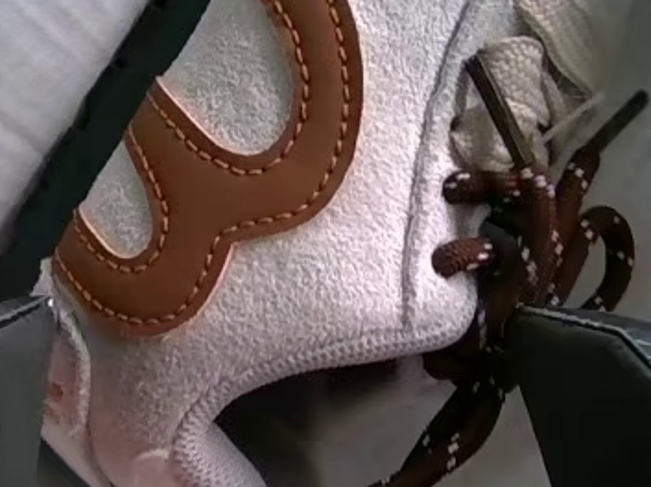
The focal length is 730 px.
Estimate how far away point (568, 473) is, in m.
0.088
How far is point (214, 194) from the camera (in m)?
0.105
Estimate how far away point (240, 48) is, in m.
0.107
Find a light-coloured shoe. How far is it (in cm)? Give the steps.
Pixel: (248, 248)
Opposite edges: (183, 51), (478, 223)
Apparent size = √((478 - 183)² + (223 - 51)²) = 341 px
Physical size ≈ 5.1 cm
Distance from the camera = focal length × physical size / apparent size = 730 × 5.1 / 341 = 10.9 cm
